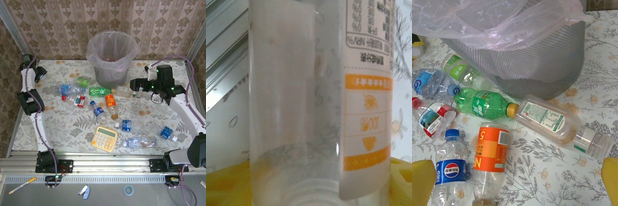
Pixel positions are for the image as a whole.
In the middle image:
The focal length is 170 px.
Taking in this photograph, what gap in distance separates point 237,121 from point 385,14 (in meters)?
0.085

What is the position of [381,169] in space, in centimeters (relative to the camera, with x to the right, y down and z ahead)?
(2.8, 2.5, 6.2)

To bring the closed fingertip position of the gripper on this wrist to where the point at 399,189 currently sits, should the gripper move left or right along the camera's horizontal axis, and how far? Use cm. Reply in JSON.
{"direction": "right", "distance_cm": 2.7}

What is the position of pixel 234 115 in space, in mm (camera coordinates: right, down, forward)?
(-40, 7, 90)

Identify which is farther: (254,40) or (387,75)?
(254,40)

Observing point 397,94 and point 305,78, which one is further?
point 397,94

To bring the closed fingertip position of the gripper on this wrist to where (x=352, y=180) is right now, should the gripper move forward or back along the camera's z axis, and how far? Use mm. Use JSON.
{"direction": "back", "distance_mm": 36}

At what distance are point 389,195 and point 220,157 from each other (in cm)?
8.2

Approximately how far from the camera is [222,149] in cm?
8.9

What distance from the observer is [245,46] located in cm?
9.6

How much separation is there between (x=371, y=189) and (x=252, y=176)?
0.159 ft

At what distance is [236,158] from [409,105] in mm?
124

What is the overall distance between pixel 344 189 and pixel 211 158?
7.0cm

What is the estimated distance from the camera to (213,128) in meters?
0.088

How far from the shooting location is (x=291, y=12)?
0.308ft

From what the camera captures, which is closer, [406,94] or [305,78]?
[305,78]

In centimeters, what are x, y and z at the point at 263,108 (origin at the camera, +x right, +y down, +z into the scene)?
(-2.4, 0.3, 9.0)

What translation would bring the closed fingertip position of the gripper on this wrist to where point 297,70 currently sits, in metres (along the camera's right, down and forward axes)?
(-0.012, -0.053, 0.000)

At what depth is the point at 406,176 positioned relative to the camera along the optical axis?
0.224ft

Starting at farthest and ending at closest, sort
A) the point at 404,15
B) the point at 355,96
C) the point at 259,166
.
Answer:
the point at 404,15 > the point at 259,166 > the point at 355,96

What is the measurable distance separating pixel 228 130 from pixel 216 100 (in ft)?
0.060

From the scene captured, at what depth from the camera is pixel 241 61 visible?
0.095 m

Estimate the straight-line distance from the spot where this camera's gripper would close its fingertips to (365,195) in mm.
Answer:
37

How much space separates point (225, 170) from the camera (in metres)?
0.079

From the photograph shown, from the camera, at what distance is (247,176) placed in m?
0.071

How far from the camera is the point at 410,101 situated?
0.125m

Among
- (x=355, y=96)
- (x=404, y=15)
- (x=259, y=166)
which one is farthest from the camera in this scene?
(x=404, y=15)
